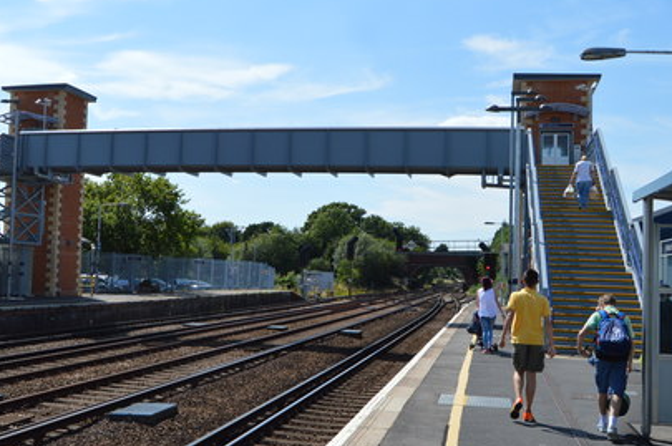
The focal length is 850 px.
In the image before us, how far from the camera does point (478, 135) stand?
31000 millimetres

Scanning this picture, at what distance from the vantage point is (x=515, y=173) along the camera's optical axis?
25972mm

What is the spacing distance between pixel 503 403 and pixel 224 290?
4323 cm

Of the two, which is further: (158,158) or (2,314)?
(158,158)

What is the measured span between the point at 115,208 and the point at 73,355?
48.1m

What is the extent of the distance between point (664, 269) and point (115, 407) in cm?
1050

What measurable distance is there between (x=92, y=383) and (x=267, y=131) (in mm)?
20255

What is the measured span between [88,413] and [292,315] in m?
26.5

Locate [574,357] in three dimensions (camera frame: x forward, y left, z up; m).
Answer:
(17.82, -4.87, -2.75)

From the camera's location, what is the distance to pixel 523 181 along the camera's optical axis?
30.8 meters

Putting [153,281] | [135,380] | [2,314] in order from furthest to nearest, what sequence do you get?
[153,281]
[2,314]
[135,380]

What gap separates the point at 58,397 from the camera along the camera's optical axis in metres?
12.1

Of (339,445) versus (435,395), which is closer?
(339,445)

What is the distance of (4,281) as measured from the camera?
3406 cm

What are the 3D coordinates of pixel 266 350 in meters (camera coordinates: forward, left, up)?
(19.97, 1.66, -3.03)

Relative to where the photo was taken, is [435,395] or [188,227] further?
[188,227]

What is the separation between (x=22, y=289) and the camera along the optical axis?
34009 mm

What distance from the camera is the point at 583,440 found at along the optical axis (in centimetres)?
871

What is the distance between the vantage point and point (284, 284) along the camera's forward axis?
75707mm

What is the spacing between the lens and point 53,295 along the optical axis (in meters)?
36.3

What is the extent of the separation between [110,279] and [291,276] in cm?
3001

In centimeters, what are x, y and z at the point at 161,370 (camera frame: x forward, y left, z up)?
(1586, 331, -281)

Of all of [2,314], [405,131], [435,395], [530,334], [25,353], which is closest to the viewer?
[530,334]
